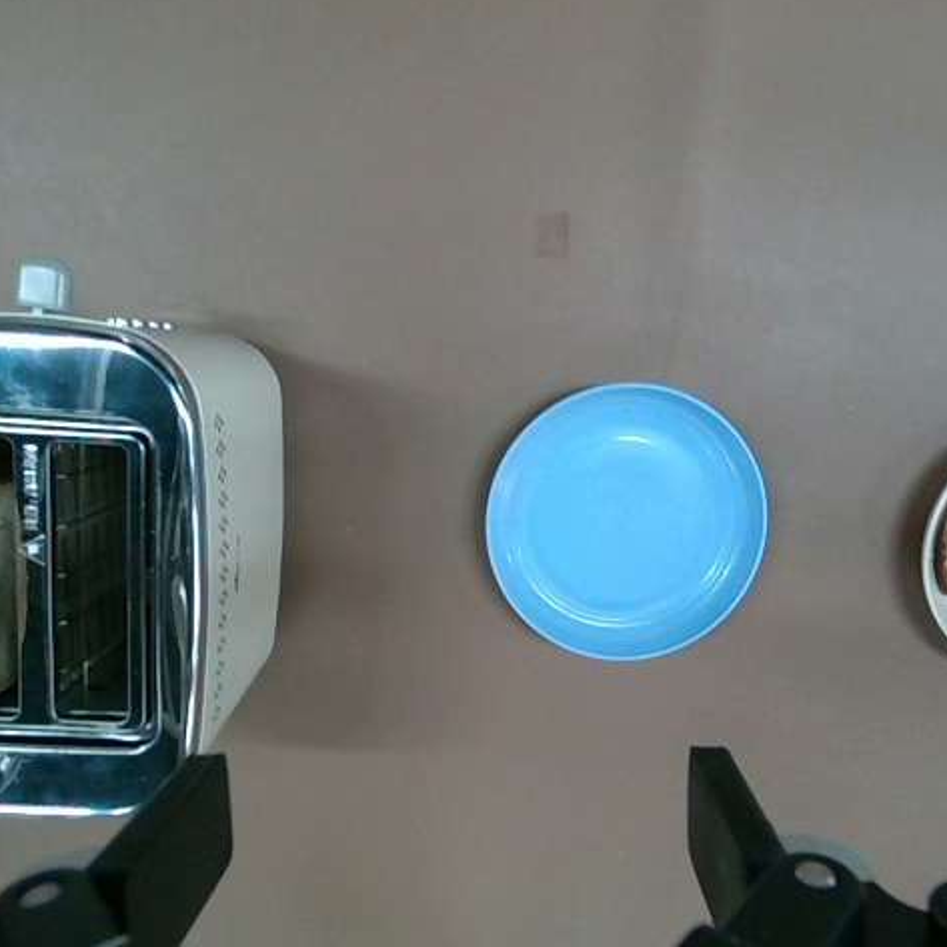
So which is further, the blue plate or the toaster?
blue plate
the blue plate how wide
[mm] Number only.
197
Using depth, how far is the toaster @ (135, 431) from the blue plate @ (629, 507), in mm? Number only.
328
